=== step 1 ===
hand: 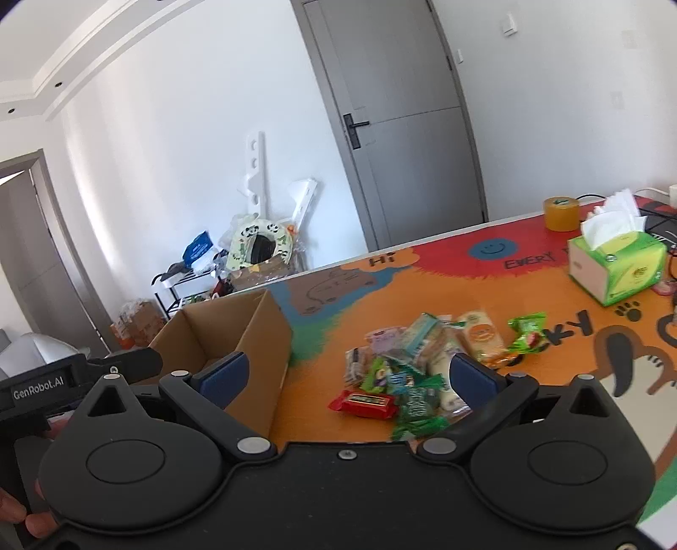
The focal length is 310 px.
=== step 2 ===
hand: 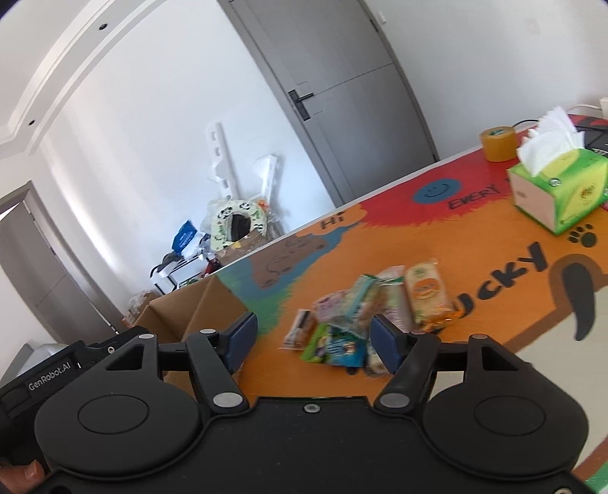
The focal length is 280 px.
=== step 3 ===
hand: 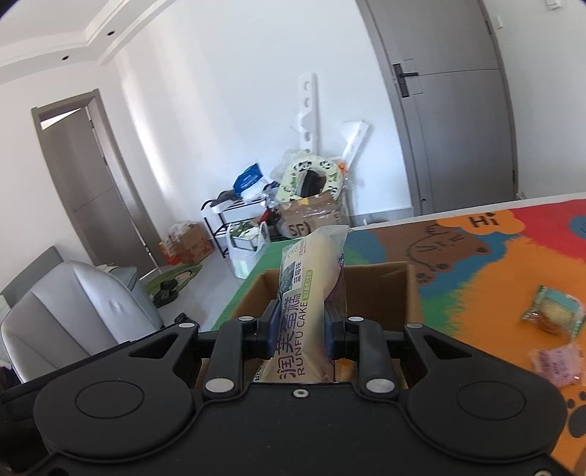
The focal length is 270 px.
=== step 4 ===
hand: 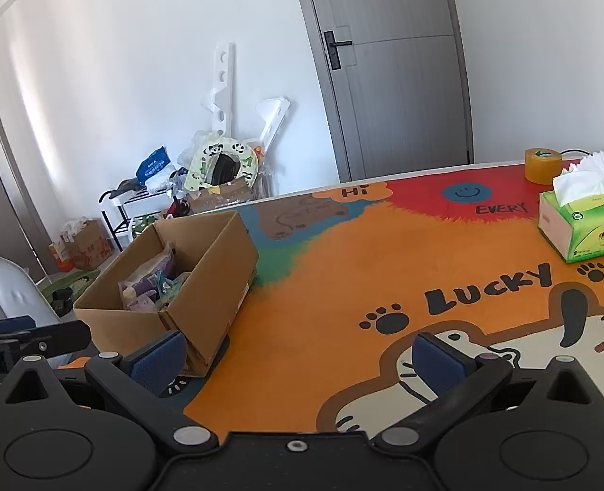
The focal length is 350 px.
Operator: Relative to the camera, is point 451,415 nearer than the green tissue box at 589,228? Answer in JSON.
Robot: {"estimate": true}
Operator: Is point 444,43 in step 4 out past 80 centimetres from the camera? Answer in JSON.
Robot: {"estimate": true}
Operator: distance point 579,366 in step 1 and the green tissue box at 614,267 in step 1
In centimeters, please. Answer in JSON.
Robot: {"estimate_cm": 13.1}
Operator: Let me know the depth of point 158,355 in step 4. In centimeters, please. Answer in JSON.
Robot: {"estimate_cm": 11.1}
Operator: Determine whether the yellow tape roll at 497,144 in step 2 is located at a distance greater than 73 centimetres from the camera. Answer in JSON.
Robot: {"estimate": false}
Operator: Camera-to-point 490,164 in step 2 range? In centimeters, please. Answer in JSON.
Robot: {"estimate_cm": 45.1}
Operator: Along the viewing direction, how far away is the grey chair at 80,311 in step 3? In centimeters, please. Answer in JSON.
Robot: {"estimate_cm": 58.3}
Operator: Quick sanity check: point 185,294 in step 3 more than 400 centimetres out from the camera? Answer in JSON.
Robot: {"estimate": false}
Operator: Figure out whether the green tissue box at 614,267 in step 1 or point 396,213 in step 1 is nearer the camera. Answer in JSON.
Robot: {"estimate": "green tissue box at 614,267 in step 1"}
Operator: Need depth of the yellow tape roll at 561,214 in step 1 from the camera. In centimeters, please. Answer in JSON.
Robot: {"estimate_cm": 49.5}
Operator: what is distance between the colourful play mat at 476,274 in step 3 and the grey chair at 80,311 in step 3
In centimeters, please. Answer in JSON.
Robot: {"estimate_cm": 93.3}
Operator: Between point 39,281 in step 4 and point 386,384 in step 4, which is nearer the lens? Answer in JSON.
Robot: {"estimate": "point 386,384 in step 4"}
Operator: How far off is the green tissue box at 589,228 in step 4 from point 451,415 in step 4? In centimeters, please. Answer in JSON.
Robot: {"estimate_cm": 42.3}
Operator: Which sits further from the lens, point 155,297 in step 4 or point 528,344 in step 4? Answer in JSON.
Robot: {"estimate": "point 155,297 in step 4"}
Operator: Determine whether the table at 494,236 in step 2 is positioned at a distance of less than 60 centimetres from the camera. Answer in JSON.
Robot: {"estimate": true}
